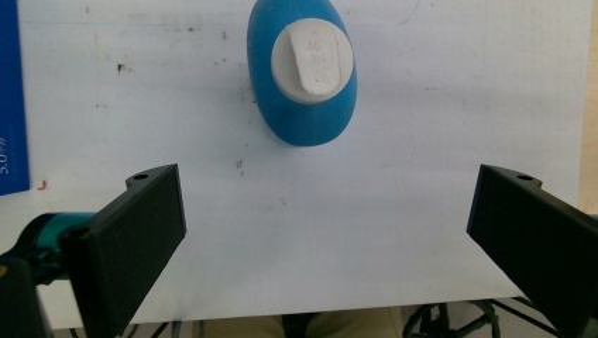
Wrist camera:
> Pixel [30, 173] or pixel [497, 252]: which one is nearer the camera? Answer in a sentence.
The closer one is pixel [497, 252].
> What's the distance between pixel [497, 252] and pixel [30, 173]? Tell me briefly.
Just about 37.4 cm.
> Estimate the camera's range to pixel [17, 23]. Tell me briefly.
27.7 cm.
